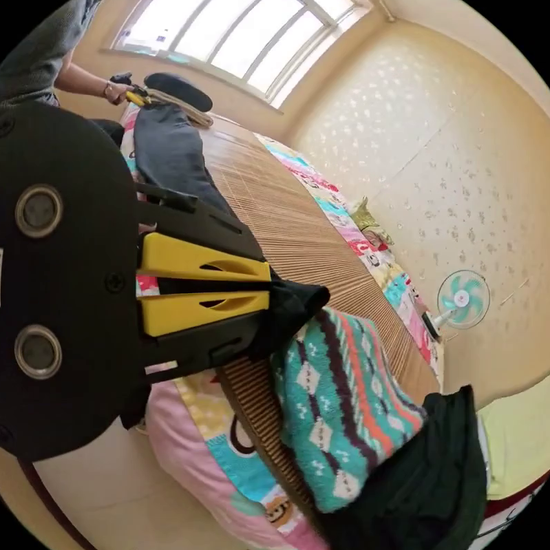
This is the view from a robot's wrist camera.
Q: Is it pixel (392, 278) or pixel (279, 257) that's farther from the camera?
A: pixel (392, 278)
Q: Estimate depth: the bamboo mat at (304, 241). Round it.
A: approximately 0.75 meters
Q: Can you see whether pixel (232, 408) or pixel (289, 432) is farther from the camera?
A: pixel (232, 408)
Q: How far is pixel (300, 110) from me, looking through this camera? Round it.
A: approximately 1.98 meters
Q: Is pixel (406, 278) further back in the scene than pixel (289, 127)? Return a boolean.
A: false
